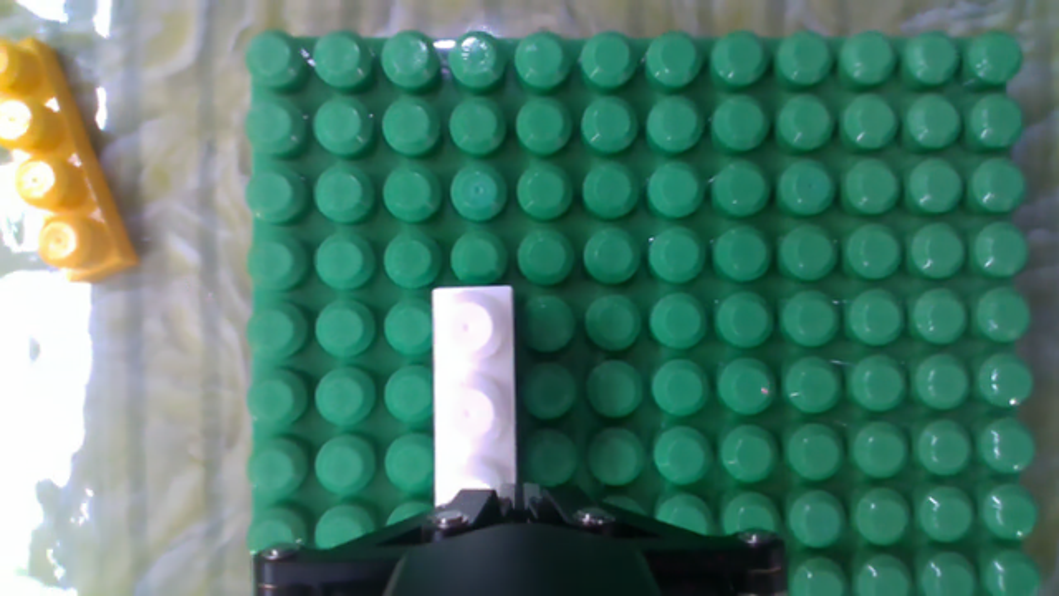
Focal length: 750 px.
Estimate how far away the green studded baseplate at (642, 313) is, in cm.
35.7
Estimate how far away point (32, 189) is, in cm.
36.8
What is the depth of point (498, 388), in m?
0.283
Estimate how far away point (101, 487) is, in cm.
39.8
